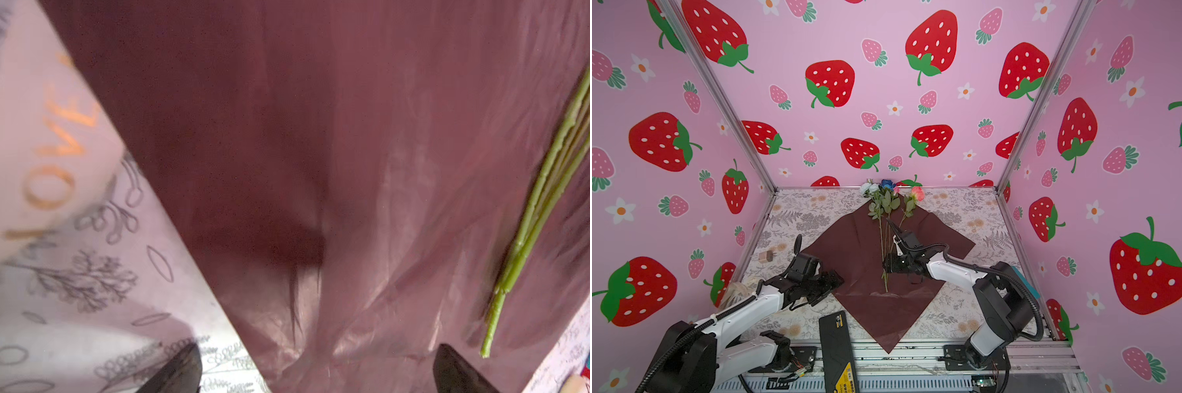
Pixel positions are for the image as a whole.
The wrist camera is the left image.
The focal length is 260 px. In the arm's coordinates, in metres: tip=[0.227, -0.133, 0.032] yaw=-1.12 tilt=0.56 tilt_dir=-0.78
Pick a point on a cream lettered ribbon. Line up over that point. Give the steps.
Cream lettered ribbon: at (48, 156)
Where the gripper would land: (287, 315)
Error right in the picture ≈ -0.062 m
Error up in the picture ≈ 0.069 m
Picture right, in the arm's axes = (cos(yaw), sin(yaw)) = (cos(-1.12), sin(-1.12)) = (0.436, -0.900)
Picture up, in the arm's axes = (-sin(yaw), cos(yaw)) = (0.900, 0.436)
Move = error right * picture right + error up * picture up = -0.062 * (0.436, -0.900) + 0.069 * (0.900, 0.436) = (0.035, 0.086) m
New position = tip + move = (0.227, -0.133) + (0.035, 0.086) = (0.262, -0.047) m
Length of the move = sqrt(0.035^2 + 0.086^2) = 0.093 m
Lined up before the move (within 0.02 m)? 0.093 >= 0.02, so no
